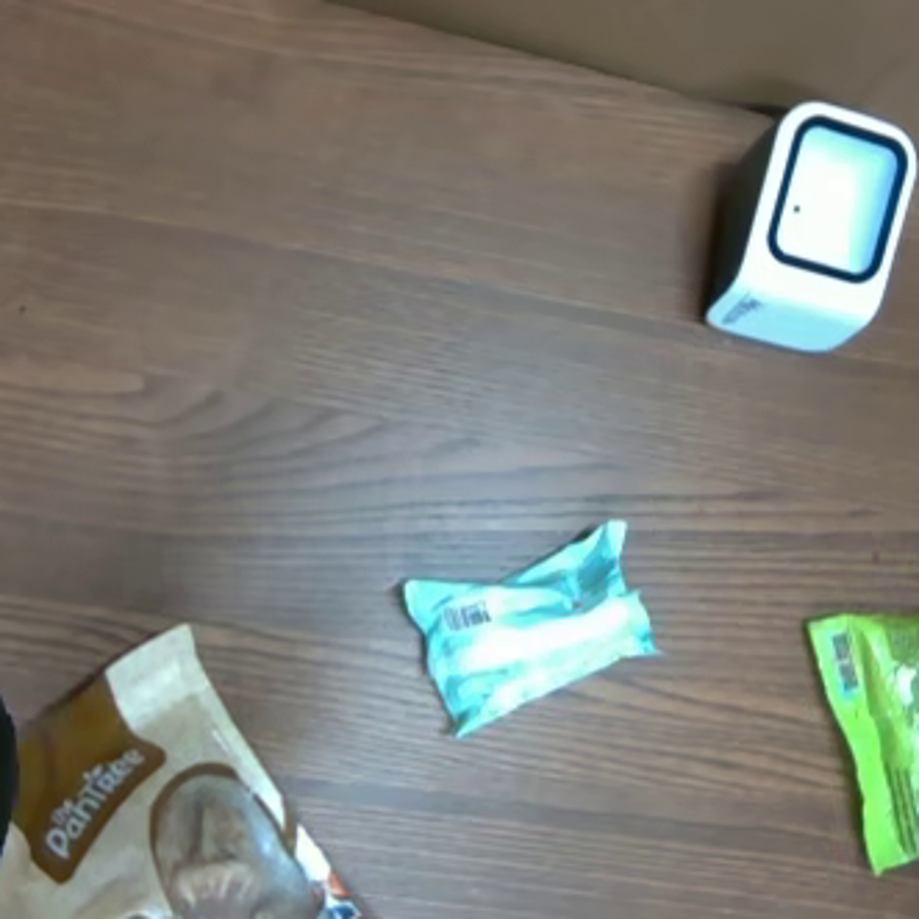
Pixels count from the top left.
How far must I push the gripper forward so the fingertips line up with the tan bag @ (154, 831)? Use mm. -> 211 mm
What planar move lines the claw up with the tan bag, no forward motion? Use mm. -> left by 147 mm, then down by 271 mm
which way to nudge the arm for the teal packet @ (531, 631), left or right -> right
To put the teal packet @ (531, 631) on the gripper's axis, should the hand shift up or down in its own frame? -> down
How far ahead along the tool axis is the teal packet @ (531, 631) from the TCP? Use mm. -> 320 mm
